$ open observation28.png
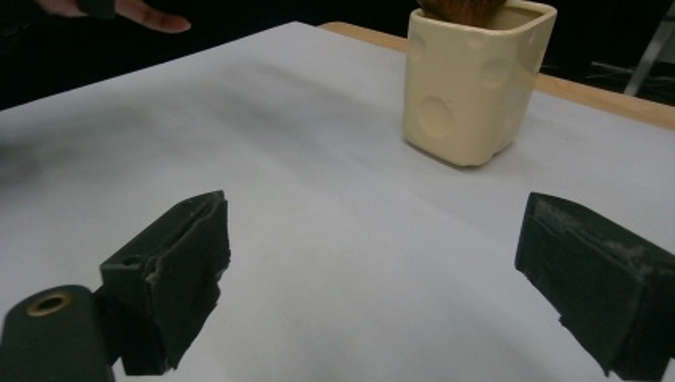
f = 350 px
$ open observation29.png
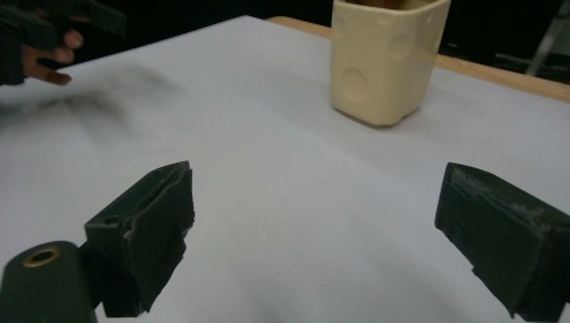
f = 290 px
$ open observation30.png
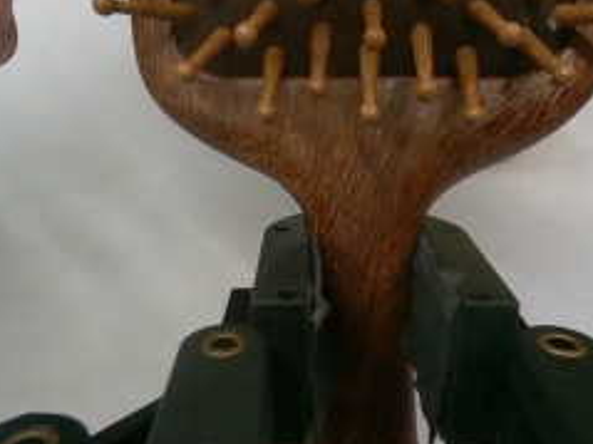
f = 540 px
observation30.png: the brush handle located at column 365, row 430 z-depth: 8.2cm
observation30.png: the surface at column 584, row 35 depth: 8.1cm
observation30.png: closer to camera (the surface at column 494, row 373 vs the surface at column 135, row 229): the surface at column 494, row 373
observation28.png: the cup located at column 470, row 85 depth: 23.2cm
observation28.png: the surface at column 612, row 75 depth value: 160.2cm
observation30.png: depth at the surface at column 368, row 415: 8.2cm
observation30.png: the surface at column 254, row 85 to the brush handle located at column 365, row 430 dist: 5.6cm
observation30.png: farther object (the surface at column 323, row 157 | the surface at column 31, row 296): the surface at column 31, row 296
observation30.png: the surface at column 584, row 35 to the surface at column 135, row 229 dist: 19.9cm
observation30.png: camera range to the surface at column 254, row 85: 8.4cm
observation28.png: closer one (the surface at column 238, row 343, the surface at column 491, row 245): the surface at column 238, row 343
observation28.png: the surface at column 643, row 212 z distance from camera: 23.7cm
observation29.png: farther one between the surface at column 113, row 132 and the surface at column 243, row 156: the surface at column 113, row 132
